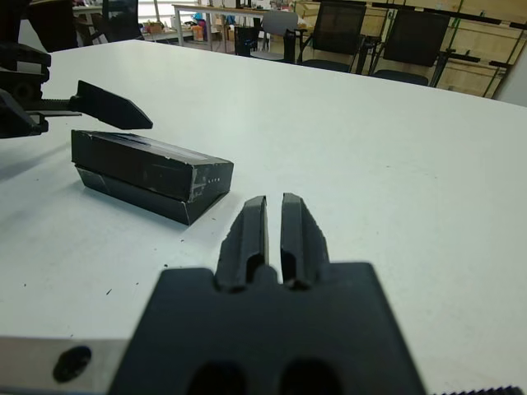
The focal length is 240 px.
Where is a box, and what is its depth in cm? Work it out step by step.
Location: (131, 194)
Endpoints: (72, 155), (222, 197)
Apparent size = sqrt((222 - 72)^2 + (197 - 155)^2) = 156 px
True size ≈ 11.6 cm
Depth = focal length * true size / apparent size = 240 * 11.6 / 156 = 17.8 cm
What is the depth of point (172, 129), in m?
0.288
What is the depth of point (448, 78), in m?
1.799
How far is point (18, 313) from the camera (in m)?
0.120
